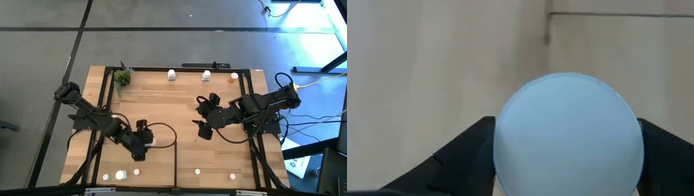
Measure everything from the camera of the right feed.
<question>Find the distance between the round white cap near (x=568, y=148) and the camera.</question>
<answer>9.4 centimeters</answer>
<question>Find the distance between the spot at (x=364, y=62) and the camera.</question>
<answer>30.7 centimeters</answer>
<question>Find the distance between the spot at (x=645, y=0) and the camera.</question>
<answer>30.2 centimeters</answer>
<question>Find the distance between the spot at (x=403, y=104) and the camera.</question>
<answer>29.5 centimeters</answer>
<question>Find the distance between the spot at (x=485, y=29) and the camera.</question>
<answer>30.7 centimeters</answer>
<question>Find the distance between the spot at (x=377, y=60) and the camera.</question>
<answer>30.6 centimeters</answer>
